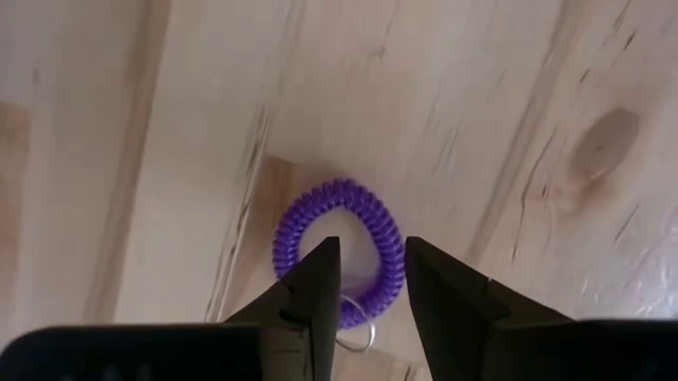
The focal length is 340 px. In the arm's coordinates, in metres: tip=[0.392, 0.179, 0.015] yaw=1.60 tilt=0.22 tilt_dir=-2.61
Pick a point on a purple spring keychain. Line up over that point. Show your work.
Purple spring keychain: pixel (340, 192)
Going straight down, the gripper lands at: (376, 239)
Gap right in the image: about -0.013 m
Gap up in the image: about 0.016 m
Image right, in the arm's axes = (cos(yaw), sin(yaw)) = (cos(1.60), sin(1.60)) = (-0.029, 1.000)
Image up, in the arm's axes = (-sin(yaw), cos(yaw)) = (-1.000, -0.029)
Move = gap right * image right + gap up * image up = -0.013 * (-0.029, 1.000) + 0.016 * (-1.000, -0.029) = (-0.016, -0.013) m
Goal = tip + move = (0.392, 0.179) + (-0.016, -0.013) = (0.376, 0.166) m
Length of the move = sqrt((-0.016)^2 + (-0.013)^2) = 0.021 m
Lined up before moving (within 0.02 m)? 0.021 >= 0.02, so no
